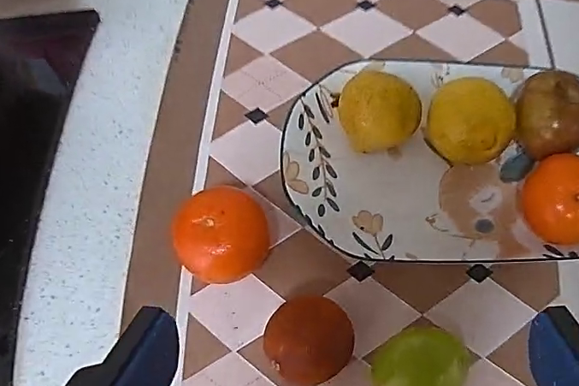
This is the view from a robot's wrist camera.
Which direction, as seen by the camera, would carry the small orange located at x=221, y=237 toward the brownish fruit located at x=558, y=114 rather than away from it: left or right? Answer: right
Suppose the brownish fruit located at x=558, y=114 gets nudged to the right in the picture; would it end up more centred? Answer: no
